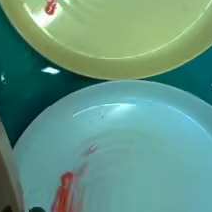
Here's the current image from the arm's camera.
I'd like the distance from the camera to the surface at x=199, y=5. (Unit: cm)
25.9 cm or so.
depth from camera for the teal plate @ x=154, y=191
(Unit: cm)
Maybe 26.3 cm.
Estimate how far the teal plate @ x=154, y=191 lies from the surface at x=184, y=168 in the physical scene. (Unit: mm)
roughly 28 mm
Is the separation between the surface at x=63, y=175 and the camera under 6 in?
No
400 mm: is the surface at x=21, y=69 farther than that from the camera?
No
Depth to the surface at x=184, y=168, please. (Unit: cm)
Close to 26.6 cm.
